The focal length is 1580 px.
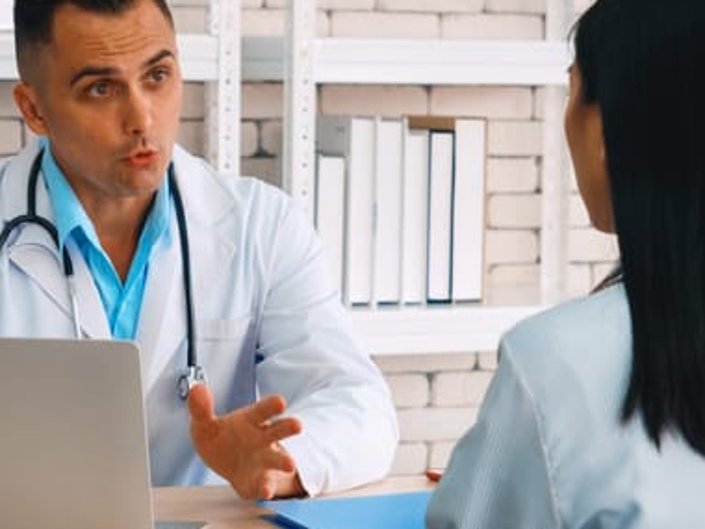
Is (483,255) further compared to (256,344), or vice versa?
(483,255)

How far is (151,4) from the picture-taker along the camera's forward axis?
7.46 feet

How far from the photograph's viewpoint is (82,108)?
2.23 metres

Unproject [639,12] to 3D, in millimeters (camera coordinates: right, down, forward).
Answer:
(210, -185, 1156)

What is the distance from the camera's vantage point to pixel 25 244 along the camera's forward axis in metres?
2.22

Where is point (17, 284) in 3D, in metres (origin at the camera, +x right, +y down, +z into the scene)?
(-0.47, 0.03, 2.22)

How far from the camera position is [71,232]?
7.30ft

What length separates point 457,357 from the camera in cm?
347

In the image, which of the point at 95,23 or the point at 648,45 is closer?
the point at 648,45

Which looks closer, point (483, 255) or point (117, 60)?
point (117, 60)

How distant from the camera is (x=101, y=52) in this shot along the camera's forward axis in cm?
223

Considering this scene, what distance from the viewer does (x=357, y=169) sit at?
9.64 ft

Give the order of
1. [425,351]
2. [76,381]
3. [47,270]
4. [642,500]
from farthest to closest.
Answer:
[425,351]
[47,270]
[76,381]
[642,500]

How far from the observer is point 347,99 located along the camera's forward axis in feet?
10.8

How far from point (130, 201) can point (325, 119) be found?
2.65 ft

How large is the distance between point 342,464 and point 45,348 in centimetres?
51

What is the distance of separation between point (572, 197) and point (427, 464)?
0.66m

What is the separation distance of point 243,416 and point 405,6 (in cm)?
172

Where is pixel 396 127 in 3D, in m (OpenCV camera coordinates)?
(0.08, -0.26, 2.95)

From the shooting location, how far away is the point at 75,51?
2.25 meters

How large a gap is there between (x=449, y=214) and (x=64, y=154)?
0.95 m

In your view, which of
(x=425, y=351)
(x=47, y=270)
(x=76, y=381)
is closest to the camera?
(x=76, y=381)

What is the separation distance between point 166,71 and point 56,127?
0.18 meters
